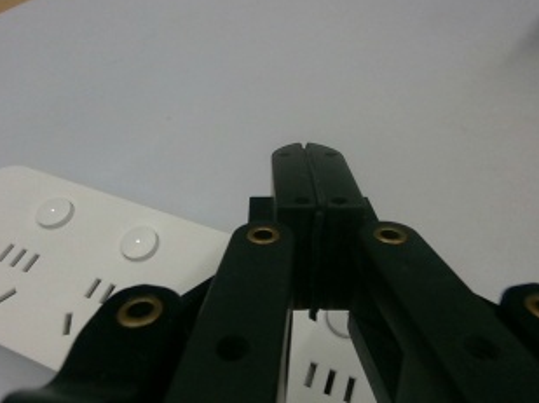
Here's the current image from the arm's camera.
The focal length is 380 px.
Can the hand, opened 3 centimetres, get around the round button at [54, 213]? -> yes
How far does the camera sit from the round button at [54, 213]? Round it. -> Maybe 0.16 metres.
